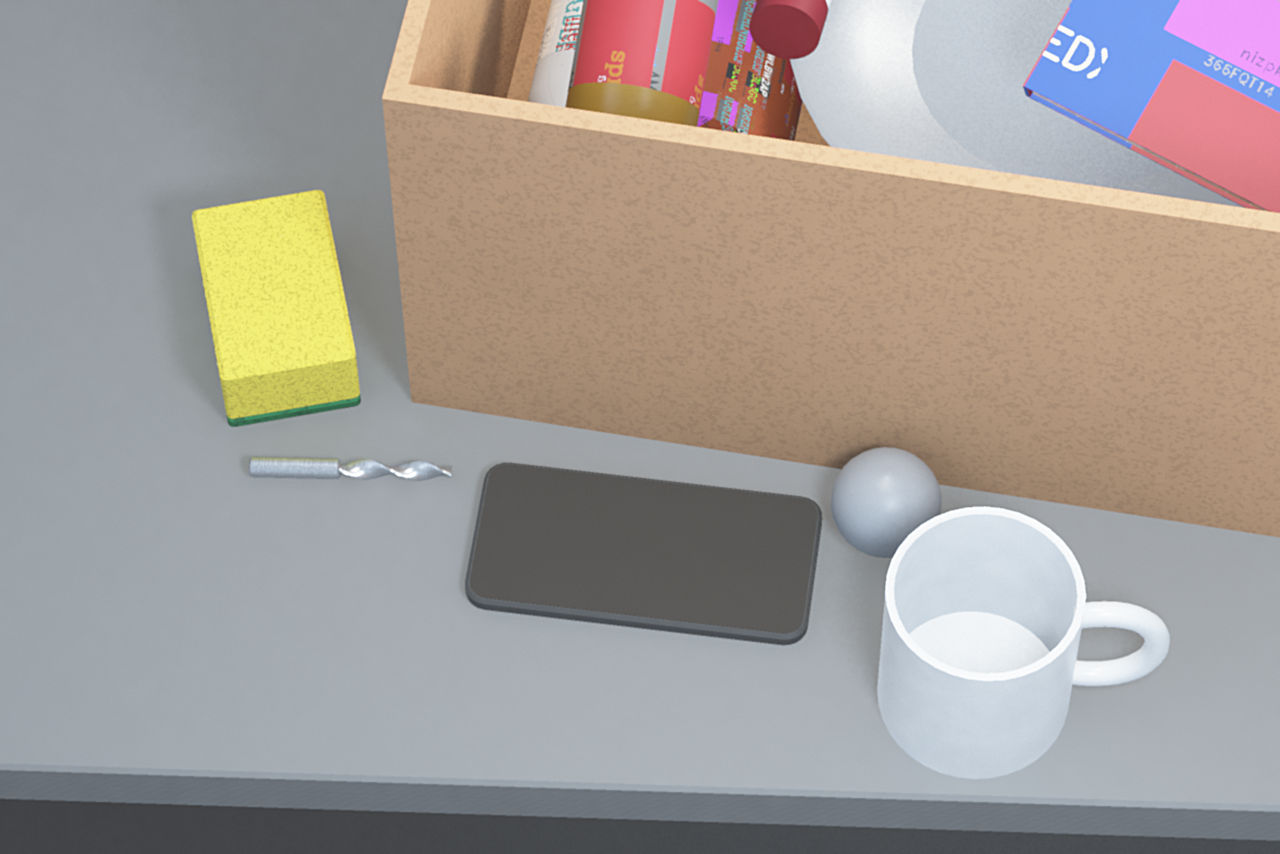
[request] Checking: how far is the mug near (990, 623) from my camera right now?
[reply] 1.79 m
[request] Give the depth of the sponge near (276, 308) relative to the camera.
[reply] 1.83 m
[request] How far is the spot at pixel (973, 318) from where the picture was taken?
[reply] 1.72 m
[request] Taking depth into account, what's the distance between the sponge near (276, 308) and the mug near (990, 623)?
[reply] 0.33 m
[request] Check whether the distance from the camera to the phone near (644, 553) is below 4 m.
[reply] yes
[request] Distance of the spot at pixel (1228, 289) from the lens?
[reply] 1.67 m
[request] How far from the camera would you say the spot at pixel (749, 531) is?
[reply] 1.81 m
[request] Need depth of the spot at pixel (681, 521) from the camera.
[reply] 1.81 m
